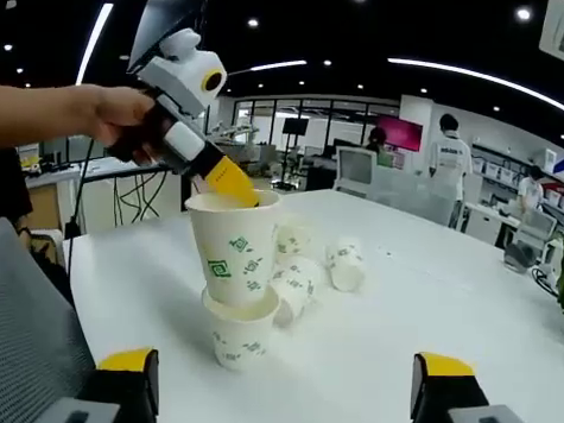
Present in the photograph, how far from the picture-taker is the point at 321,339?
0.280 m

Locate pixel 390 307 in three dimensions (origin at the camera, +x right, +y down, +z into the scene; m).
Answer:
(0.176, 0.152, 0.358)

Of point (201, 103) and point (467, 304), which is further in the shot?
point (467, 304)

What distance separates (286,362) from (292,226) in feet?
0.777

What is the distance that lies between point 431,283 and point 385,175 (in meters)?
0.815

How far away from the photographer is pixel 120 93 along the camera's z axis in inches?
7.43

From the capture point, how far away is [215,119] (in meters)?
5.257

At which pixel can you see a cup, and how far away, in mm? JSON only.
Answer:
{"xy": [235, 250], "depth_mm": 173}

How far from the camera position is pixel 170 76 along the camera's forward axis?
19.1 centimetres

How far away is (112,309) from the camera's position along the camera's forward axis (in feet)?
0.863

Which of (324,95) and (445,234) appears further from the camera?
(324,95)

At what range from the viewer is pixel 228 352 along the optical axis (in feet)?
0.688

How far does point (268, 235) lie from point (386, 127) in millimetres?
3118

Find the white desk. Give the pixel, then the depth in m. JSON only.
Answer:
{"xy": [378, 321], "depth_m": 0.321}

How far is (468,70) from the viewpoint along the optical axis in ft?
7.797

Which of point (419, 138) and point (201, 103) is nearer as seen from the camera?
point (201, 103)

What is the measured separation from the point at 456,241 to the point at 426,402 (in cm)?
92.9

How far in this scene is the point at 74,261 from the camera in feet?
1.128

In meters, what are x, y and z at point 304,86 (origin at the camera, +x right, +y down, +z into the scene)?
(0.511, -2.909, 5.275)
